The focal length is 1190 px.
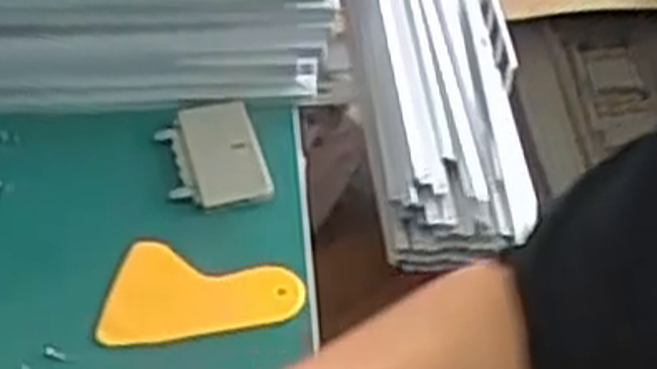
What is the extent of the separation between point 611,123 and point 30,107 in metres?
0.73

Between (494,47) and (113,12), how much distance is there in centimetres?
42.7

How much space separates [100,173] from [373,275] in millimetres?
591

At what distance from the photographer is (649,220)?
33.9 centimetres

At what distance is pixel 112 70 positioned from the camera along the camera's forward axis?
28.88 inches

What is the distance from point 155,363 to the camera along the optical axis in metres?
0.61

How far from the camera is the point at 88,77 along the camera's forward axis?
2.421 feet

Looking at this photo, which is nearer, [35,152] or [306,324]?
[306,324]

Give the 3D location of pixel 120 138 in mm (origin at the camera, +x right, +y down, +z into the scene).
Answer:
(-129, -28, 732)

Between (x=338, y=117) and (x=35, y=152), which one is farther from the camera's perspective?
(x=338, y=117)

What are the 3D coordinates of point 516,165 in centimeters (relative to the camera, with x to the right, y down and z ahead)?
(17.8, -1.9, 116.0)

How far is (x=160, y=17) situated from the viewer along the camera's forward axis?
720 mm

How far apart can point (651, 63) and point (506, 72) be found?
354 mm

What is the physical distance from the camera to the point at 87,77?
73.9 centimetres

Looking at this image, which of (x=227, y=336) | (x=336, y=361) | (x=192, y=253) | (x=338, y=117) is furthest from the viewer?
(x=338, y=117)

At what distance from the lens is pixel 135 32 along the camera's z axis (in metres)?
0.73

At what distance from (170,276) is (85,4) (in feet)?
0.62

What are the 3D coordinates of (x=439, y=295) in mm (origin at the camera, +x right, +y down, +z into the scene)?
(43, 43, 466)

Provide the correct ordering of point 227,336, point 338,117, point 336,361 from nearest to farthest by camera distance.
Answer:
point 336,361, point 227,336, point 338,117

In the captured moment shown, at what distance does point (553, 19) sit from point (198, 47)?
723 millimetres

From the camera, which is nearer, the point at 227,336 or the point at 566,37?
the point at 227,336

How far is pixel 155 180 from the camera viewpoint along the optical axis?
0.70 metres

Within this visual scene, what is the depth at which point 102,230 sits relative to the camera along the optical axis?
26.63 inches
